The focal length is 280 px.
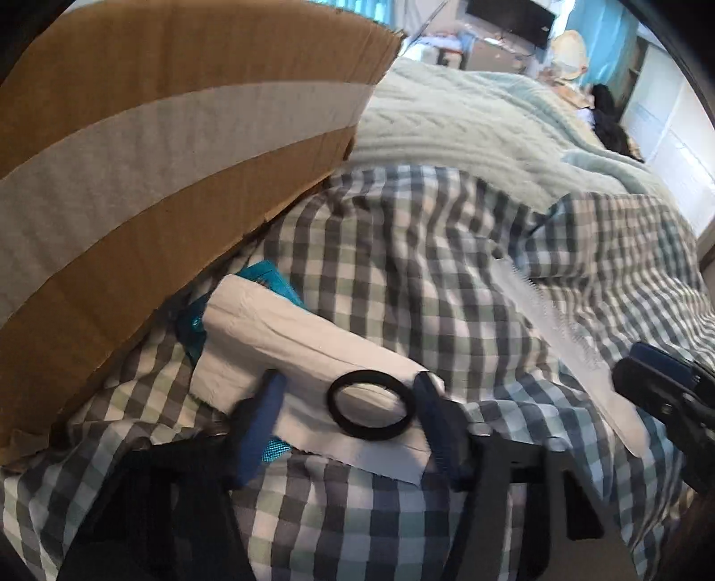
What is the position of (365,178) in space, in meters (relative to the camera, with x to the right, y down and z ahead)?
(0.014, -0.096, 0.190)

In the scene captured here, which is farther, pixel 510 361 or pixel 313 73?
pixel 510 361

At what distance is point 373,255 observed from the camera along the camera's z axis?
0.157 meters

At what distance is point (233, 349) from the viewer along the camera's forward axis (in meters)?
0.110

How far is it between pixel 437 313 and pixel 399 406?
6.3cm

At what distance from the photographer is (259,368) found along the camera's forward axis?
110 millimetres

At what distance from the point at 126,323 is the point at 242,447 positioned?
6.0 cm

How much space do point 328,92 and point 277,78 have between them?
38mm

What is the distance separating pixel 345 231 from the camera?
0.522 ft

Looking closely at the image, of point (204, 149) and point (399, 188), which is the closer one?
point (204, 149)

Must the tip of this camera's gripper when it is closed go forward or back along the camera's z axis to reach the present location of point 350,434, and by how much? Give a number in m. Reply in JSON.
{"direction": "back", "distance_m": 0.028}

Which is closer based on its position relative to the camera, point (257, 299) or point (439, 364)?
point (257, 299)

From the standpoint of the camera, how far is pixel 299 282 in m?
0.155

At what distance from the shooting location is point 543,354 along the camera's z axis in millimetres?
145

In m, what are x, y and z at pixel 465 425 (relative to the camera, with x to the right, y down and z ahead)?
(0.038, 0.038, 0.076)

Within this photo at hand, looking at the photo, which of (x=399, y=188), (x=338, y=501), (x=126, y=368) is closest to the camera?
(x=338, y=501)

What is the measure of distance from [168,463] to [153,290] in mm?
60

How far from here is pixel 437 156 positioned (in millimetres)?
183

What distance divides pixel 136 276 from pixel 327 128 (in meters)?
0.111

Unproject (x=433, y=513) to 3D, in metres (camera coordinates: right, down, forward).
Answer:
(0.033, 0.079, 0.079)

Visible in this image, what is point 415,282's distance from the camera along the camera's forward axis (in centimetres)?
14.8

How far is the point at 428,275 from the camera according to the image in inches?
5.97

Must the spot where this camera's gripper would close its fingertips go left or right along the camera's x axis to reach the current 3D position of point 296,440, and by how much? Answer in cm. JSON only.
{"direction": "left", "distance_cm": 2.0}

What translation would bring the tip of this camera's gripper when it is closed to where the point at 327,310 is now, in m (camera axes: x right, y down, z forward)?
(-0.010, -0.033, 0.020)

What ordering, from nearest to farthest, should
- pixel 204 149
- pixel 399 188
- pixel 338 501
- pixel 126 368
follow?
pixel 204 149 < pixel 338 501 < pixel 126 368 < pixel 399 188

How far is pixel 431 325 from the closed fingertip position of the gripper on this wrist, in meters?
0.054

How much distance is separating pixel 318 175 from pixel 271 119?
0.081 meters
